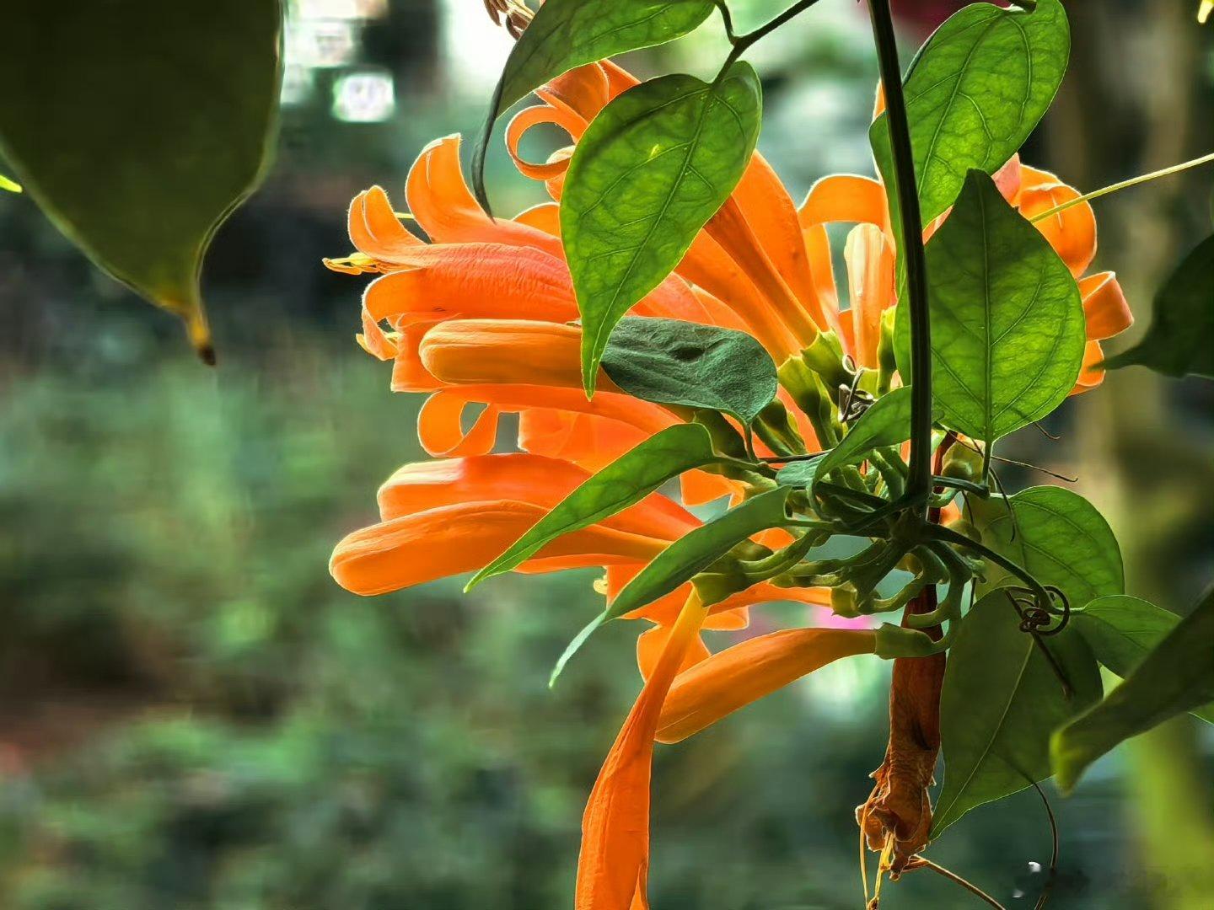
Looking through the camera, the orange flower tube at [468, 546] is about 28.5 centimetres away.
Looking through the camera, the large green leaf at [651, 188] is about 25.3 centimetres away.
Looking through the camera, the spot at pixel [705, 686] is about 29.2 centimetres away.
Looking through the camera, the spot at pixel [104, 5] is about 17.9 centimetres away.
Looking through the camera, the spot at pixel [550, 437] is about 32.2 centimetres away.
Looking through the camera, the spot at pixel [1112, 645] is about 26.3 centimetres away.
